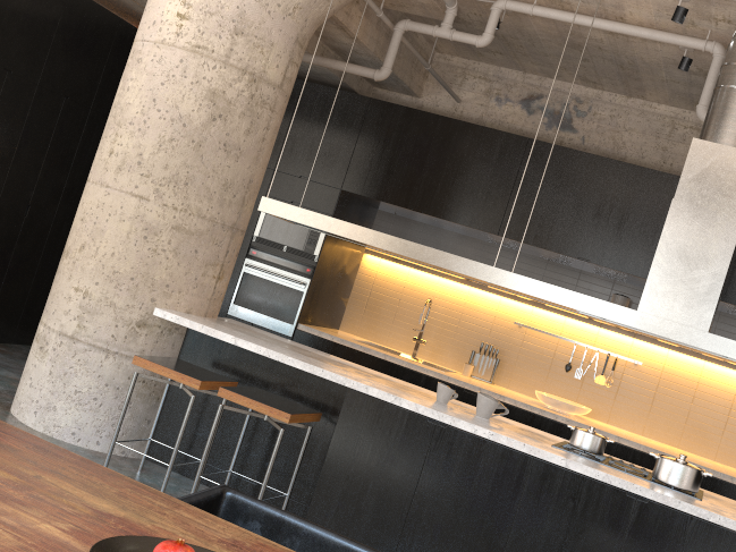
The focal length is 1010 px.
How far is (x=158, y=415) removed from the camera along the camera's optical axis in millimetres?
6035

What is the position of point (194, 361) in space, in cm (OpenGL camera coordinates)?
(-108, -53, -631)

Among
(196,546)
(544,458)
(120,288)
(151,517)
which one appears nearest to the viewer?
(196,546)

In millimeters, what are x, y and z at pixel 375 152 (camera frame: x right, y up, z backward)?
(69, 1068, -8661)

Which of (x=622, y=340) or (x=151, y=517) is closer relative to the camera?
(x=151, y=517)

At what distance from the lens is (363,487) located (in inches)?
217

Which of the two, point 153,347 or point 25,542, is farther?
point 153,347

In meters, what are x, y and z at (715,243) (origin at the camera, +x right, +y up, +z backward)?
(1.84, 0.17, -5.31)

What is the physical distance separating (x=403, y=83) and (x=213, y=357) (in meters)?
3.95

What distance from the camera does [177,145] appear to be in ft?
20.2

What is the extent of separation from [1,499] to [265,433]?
3749 mm

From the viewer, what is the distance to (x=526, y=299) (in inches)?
359

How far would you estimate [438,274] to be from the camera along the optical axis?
30.9 ft

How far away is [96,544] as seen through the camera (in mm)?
2146

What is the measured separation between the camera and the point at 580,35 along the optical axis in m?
7.70

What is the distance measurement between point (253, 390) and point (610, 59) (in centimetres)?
423

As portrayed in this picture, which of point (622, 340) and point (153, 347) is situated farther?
point (622, 340)

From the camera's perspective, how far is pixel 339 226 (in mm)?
5955

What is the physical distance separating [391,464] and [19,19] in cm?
470

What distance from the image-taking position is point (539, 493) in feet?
17.0

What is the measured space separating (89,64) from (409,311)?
11.9 feet

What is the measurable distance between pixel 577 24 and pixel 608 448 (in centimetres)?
320

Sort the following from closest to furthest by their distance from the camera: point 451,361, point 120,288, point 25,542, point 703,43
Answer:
point 25,542 < point 120,288 < point 703,43 < point 451,361
